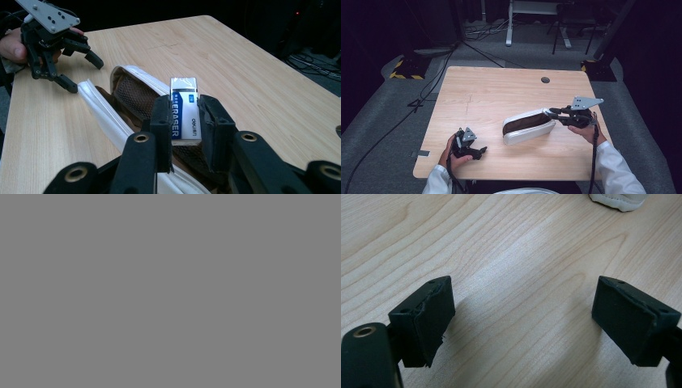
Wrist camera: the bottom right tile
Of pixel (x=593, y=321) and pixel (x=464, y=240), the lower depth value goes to pixel (x=593, y=321).
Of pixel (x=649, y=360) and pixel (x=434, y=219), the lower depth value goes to pixel (x=649, y=360).
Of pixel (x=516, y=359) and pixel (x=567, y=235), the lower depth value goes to pixel (x=516, y=359).
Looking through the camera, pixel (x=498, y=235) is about 0.123 m away.
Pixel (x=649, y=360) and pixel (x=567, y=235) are 0.090 m apart.
